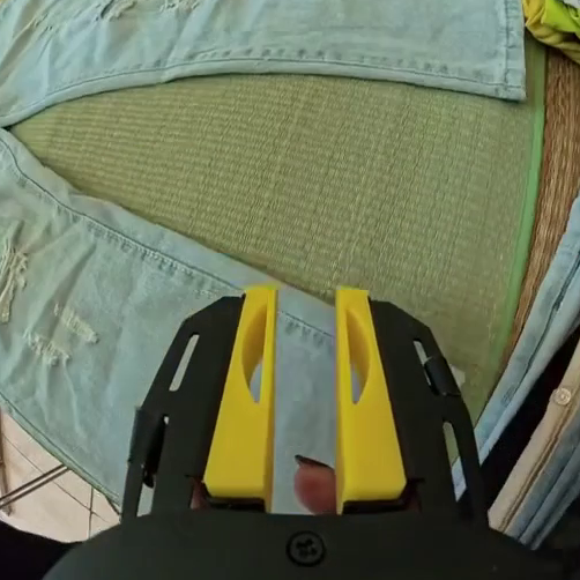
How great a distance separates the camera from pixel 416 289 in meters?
0.214

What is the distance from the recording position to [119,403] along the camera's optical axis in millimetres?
240

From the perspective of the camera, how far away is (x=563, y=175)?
199 mm

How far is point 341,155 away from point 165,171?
0.145 metres

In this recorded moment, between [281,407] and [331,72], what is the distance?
0.859 ft

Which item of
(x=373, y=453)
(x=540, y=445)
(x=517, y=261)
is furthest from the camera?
(x=517, y=261)

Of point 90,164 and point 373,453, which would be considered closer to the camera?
point 373,453

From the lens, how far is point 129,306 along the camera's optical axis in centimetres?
24.6

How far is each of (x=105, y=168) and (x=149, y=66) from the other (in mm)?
110

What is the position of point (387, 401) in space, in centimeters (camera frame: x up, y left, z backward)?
(-2.7, -2.4, -7.4)

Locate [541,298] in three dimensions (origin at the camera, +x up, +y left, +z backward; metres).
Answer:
(-0.005, -0.182, -0.192)

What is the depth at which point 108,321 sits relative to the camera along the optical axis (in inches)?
9.80

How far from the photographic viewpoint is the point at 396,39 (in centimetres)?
22.0

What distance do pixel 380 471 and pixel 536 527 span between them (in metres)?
0.152

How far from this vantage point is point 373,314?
10.1 centimetres

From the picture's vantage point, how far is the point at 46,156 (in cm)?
28.3

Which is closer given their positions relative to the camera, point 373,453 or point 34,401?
point 373,453

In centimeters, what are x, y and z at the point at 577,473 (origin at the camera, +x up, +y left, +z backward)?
(-9.3, -14.6, -10.8)

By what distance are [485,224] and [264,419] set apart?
216mm

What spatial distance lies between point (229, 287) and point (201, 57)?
0.692 ft

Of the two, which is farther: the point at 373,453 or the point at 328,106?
the point at 328,106

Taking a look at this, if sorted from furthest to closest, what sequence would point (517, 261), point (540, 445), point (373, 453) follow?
1. point (517, 261)
2. point (540, 445)
3. point (373, 453)

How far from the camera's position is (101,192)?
0.265m
